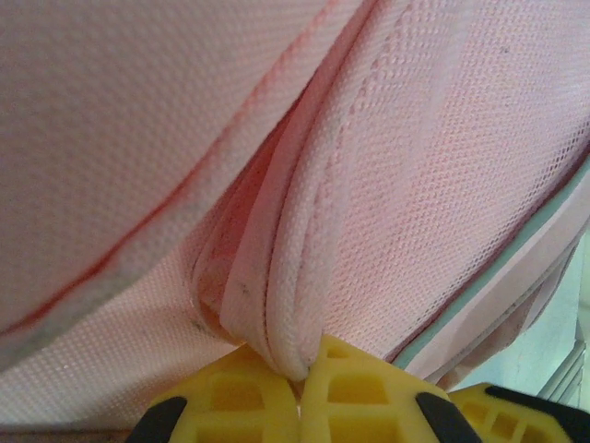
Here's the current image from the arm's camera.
Q: Find the distance between point x=313, y=185 and the camera. Measure in centimeters. Digits only.
A: 6.5
Q: Of point x=513, y=407 and point x=399, y=423, which has the smaller depth?
A: point x=399, y=423
Q: Let me know the depth of point x=321, y=341. Measure in centimeters. Digits only.
A: 8.5
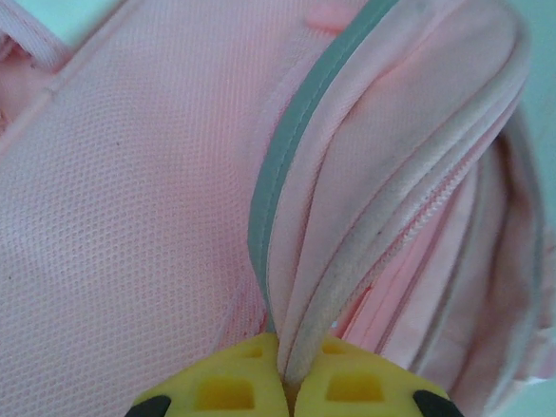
Q: Find the distance between point x=172, y=407 and the camera. Measure in centimeters. Digits only.
A: 6.0
Q: Of point x=413, y=315 and point x=360, y=351, which has the smaller depth?
A: point x=360, y=351
Q: Let me know the depth of point x=137, y=291. Measure in centimeters. Digits only.
A: 13.3
